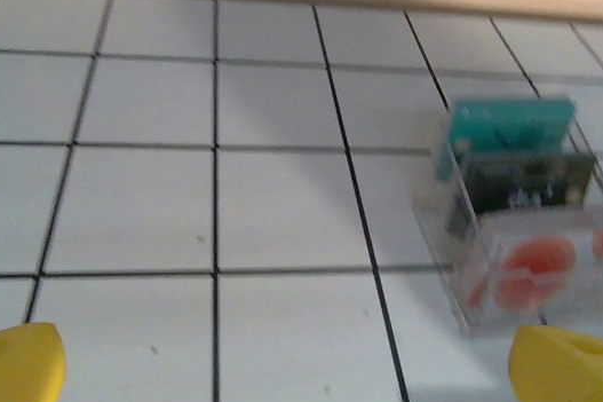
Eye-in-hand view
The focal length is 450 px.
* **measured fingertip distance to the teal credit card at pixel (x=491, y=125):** 9.4 in
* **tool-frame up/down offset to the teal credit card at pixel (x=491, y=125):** 0.8 in down
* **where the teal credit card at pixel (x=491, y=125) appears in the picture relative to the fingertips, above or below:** above
